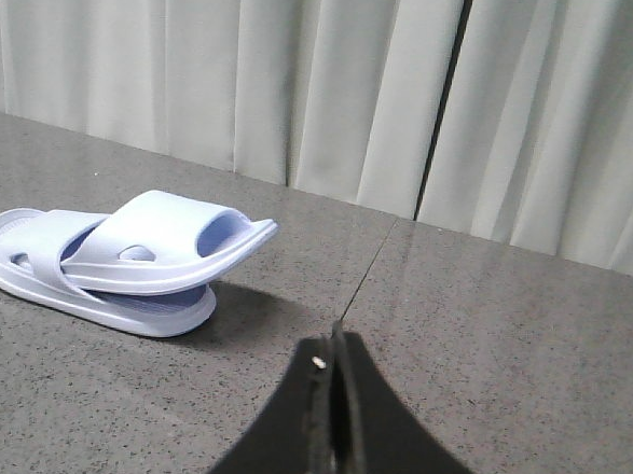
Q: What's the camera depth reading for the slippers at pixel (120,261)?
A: 407 mm
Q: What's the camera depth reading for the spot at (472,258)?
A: 671 mm
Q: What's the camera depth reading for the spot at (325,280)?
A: 560 mm
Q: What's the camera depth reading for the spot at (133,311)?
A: 426 mm
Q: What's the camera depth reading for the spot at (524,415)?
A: 416 mm
